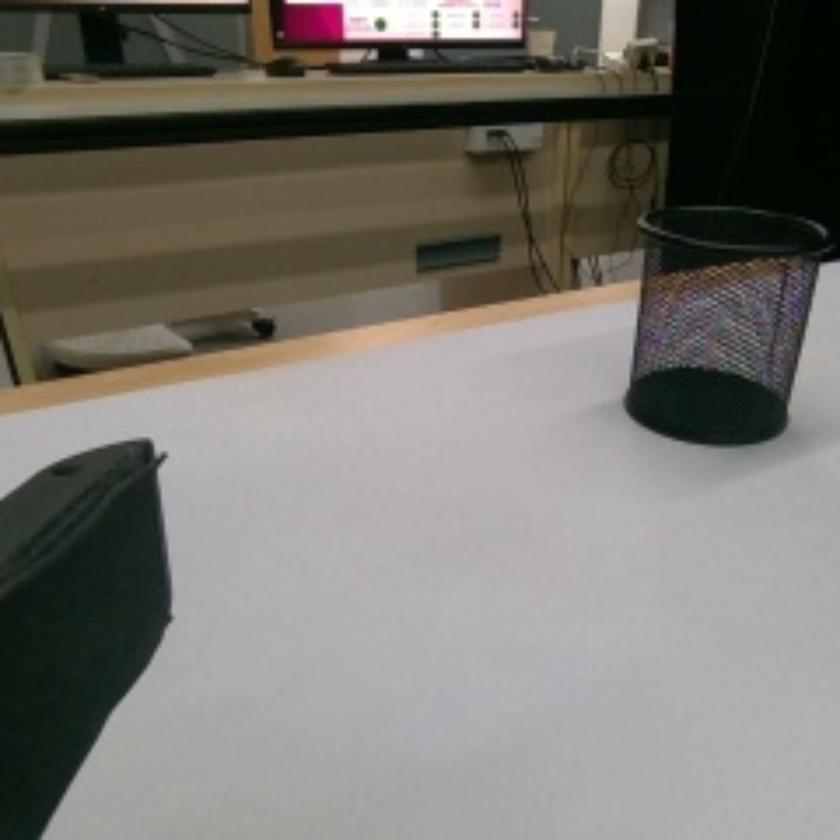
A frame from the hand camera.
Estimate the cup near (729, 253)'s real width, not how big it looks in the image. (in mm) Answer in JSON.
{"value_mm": 74}
